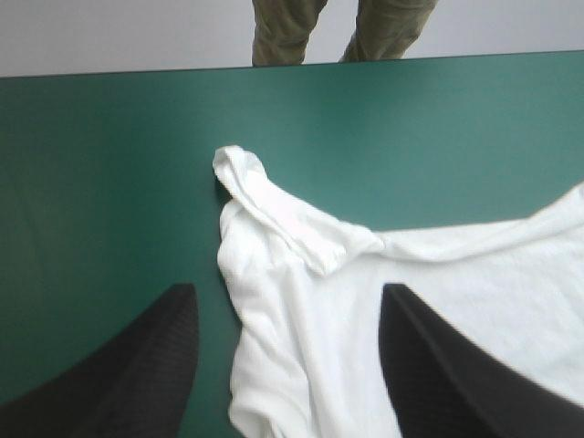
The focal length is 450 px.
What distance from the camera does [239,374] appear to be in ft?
1.139

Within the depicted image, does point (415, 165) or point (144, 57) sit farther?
point (144, 57)

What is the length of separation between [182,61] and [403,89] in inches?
45.58

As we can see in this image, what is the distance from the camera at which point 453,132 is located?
482 mm

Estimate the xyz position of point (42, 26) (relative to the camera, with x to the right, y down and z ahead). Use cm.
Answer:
(-81.8, -57.0, 151.9)

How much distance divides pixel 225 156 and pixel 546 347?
32.2cm

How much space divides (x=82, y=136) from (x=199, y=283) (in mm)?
188

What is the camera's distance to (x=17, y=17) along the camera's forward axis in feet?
5.006

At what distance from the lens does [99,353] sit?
0.083 m

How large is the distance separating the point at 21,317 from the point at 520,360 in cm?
39.7

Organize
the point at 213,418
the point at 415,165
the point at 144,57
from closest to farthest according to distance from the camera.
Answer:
the point at 213,418 → the point at 415,165 → the point at 144,57

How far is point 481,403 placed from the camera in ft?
0.220

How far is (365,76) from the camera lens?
510mm

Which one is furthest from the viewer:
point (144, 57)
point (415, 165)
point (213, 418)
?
point (144, 57)

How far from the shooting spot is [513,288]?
1.316 ft

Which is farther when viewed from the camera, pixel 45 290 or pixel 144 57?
pixel 144 57

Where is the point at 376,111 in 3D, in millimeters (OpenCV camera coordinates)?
(95, -92, 486)

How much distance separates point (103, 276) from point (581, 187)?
0.461 meters

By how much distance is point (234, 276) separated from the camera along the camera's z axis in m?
0.381

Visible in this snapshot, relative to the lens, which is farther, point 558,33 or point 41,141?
point 558,33

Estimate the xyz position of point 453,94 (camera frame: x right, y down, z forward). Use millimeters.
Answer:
(185, -115, 508)

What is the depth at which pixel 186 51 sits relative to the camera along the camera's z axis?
152.6 centimetres

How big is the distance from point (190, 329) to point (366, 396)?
27.6cm
